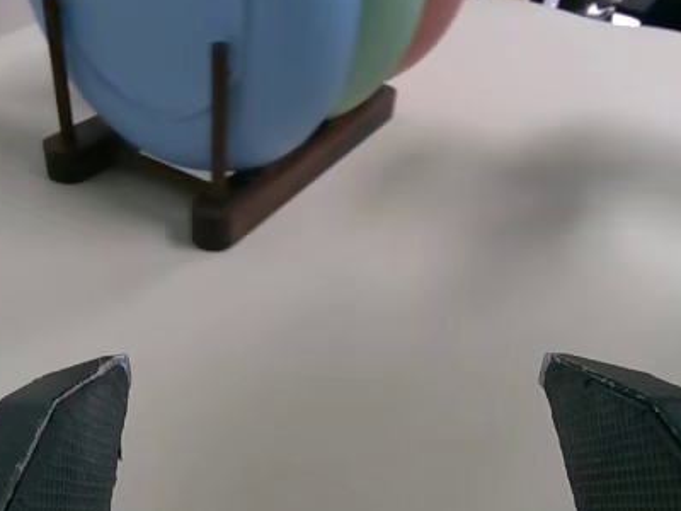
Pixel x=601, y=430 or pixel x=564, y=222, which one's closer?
pixel x=601, y=430
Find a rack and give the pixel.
x=276, y=179
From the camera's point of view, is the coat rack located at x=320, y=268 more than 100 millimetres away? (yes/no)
not in frame
